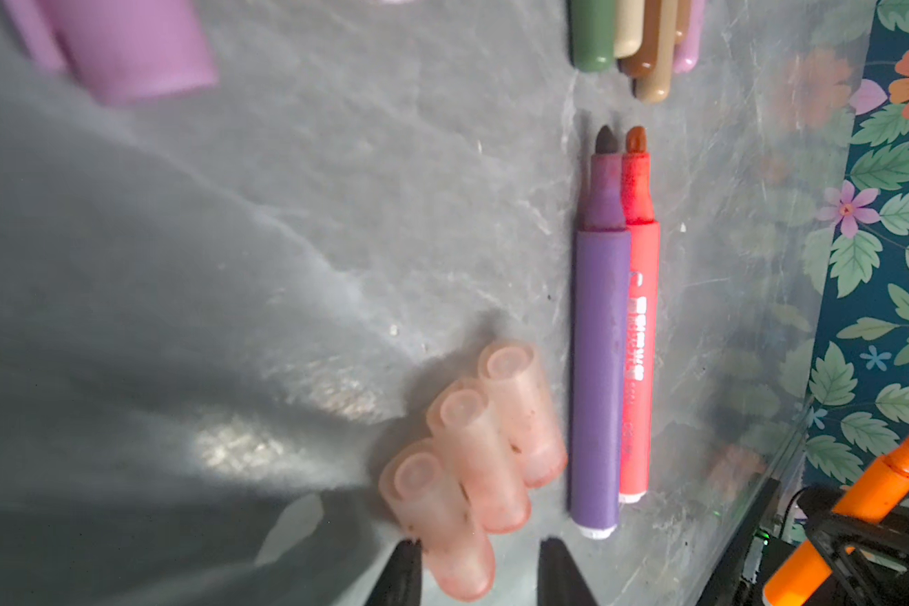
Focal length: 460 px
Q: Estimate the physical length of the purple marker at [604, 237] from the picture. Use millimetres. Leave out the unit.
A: 122
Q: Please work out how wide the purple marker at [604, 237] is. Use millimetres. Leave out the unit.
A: 15
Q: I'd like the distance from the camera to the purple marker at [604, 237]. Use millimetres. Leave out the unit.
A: 128
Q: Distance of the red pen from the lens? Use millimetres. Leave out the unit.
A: 138
